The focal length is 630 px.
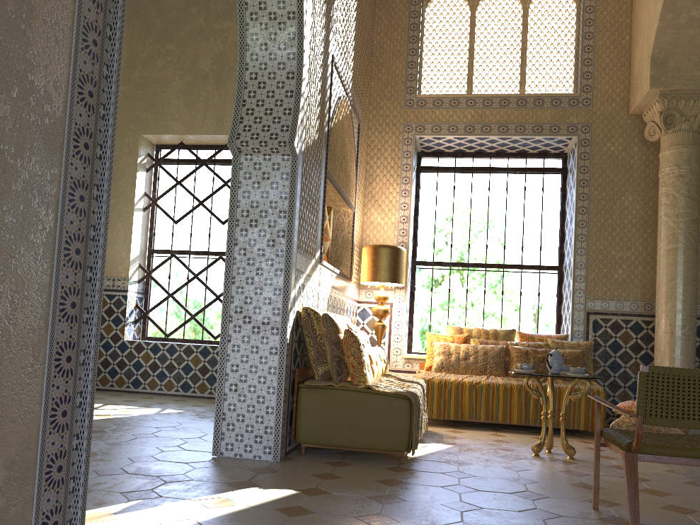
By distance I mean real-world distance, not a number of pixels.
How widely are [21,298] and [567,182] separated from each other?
10.9 meters

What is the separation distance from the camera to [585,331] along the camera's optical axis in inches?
416

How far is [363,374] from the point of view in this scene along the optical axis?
6.61m

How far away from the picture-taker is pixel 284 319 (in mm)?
6255

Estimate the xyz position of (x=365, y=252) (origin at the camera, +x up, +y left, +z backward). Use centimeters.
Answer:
(15, -25, -1029)

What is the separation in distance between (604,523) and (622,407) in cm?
414

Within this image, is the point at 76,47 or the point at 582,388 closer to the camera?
the point at 76,47

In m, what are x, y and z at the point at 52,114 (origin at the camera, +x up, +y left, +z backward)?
(0.60, 1.21, -2.59)

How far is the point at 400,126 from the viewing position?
37.8 ft

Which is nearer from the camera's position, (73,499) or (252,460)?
(73,499)

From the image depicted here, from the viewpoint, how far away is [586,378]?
701cm

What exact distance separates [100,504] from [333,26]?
626cm

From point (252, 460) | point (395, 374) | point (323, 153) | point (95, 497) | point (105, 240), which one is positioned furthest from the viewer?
point (395, 374)

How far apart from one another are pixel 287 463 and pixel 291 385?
0.83 m

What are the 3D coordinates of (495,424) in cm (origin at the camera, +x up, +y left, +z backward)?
(-264, -238, -1011)

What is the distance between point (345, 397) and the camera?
6.45m

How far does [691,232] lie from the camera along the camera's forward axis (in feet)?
31.7

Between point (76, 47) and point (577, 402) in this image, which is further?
point (577, 402)

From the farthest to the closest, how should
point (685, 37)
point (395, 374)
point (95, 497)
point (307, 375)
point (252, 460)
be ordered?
point (685, 37) > point (395, 374) > point (307, 375) > point (252, 460) > point (95, 497)

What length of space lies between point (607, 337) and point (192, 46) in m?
9.35

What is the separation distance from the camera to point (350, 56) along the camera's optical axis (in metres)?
9.40

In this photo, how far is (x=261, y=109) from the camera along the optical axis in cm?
654

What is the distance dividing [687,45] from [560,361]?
562 centimetres
